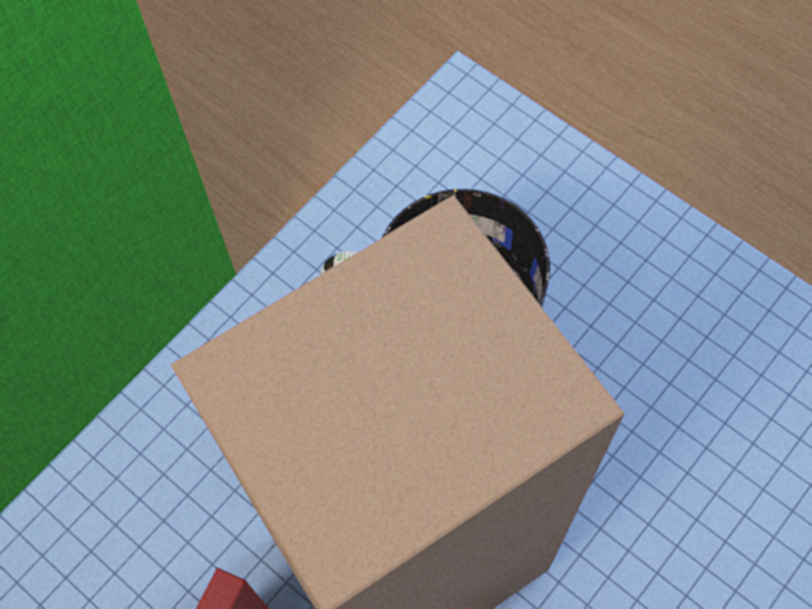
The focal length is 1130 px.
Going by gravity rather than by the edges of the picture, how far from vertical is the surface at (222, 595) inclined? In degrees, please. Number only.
90

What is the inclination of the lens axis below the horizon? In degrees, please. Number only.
66

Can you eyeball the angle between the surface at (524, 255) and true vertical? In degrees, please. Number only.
3

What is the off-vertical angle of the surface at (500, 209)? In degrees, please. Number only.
1

